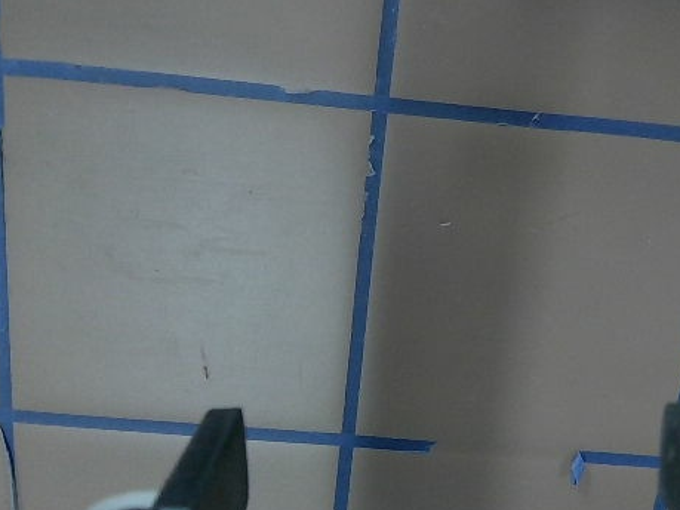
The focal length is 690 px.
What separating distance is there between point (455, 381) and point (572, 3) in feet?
0.855

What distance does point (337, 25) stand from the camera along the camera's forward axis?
1.406ft

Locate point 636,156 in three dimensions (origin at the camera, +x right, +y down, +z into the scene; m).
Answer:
(0.193, -0.065, 0.438)

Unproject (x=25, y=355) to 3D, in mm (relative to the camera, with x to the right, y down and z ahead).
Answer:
(-212, 68, 490)

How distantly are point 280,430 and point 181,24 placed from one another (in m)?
0.278

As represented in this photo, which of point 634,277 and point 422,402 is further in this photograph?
point 422,402

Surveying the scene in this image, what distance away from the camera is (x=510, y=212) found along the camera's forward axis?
451 mm

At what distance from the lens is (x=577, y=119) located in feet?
1.425

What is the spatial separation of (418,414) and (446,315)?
0.077m

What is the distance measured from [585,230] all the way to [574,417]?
5.40 inches

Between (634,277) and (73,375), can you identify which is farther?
(73,375)

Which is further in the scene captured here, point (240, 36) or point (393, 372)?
point (393, 372)

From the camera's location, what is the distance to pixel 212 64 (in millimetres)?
438

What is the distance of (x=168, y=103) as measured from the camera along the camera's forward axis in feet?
1.459

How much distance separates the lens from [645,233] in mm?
450

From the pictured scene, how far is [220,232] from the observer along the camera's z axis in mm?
463

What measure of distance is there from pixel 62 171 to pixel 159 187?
61 mm

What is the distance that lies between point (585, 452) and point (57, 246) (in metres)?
0.393

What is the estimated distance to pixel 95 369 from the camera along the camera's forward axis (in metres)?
0.490

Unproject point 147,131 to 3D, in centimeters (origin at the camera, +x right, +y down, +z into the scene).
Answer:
(-12.1, -7.8, 44.9)

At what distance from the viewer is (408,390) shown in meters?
0.485
